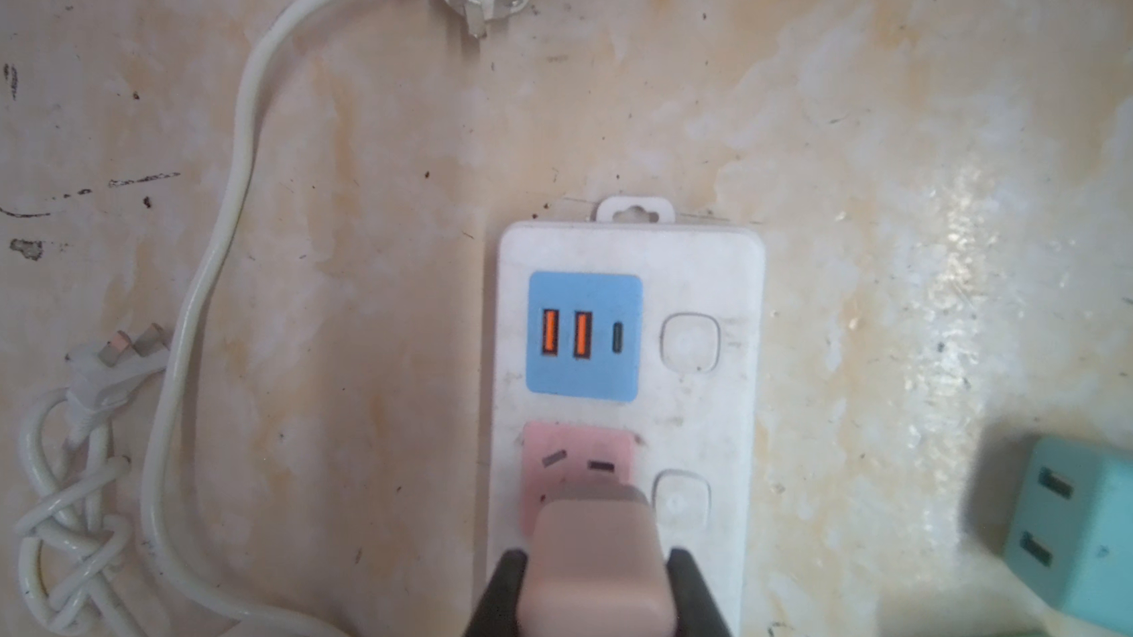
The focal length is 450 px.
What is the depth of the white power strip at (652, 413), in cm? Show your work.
Physical size ≈ 7.5 cm
Edges: (493, 403), (753, 420)
Apparent size = sqrt((753 - 493)^2 + (420 - 403)^2) = 261 px
Distance = focal length * physical size / apparent size = 450 * 7.5 / 261 = 12.9 cm
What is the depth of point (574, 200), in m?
0.16
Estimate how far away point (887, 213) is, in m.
0.14
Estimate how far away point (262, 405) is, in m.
0.19
